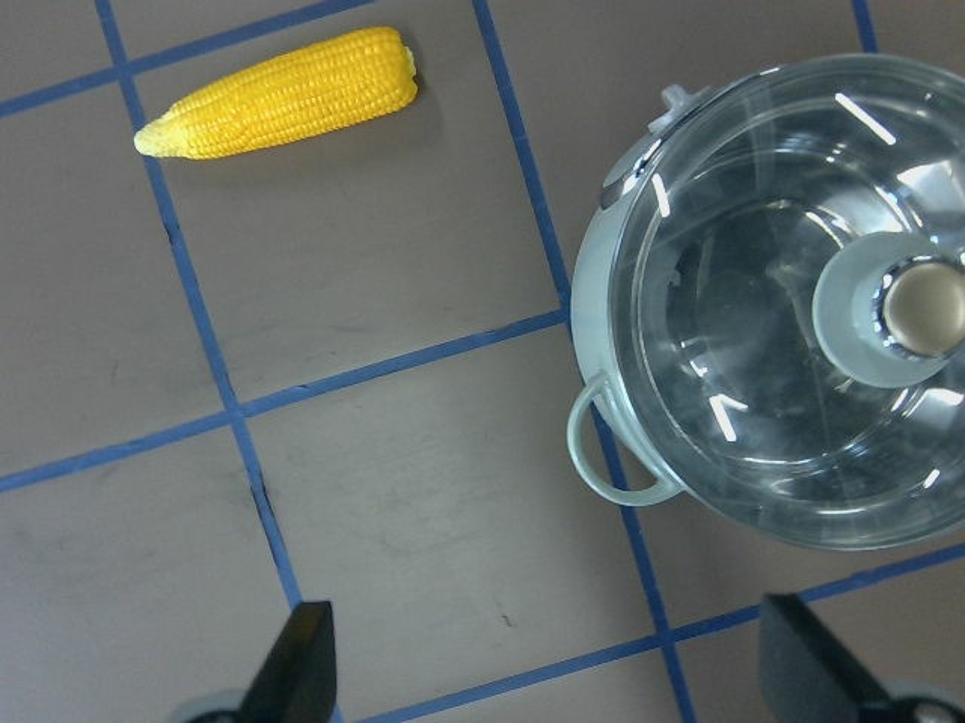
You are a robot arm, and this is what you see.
What would the camera-frame (x right, y down, z forward) coordinates of the corn be, in inches, if you shifted the origin to the gripper's fingertips?
(-3.7, -9.0, 10.2)

